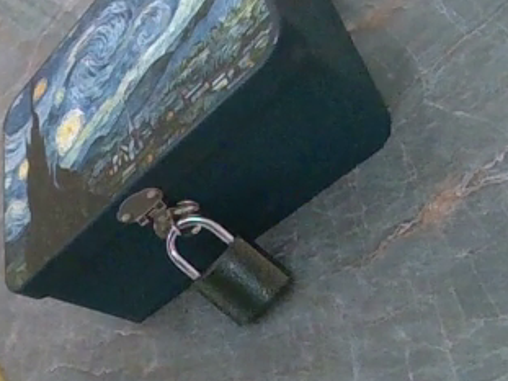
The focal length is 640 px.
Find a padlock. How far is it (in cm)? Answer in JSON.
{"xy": [244, 280], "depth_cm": 26.1}
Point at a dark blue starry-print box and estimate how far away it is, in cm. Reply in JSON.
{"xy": [211, 84], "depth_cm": 22.3}
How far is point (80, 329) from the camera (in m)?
0.378
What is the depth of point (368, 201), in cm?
25.0
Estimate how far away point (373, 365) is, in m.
0.227
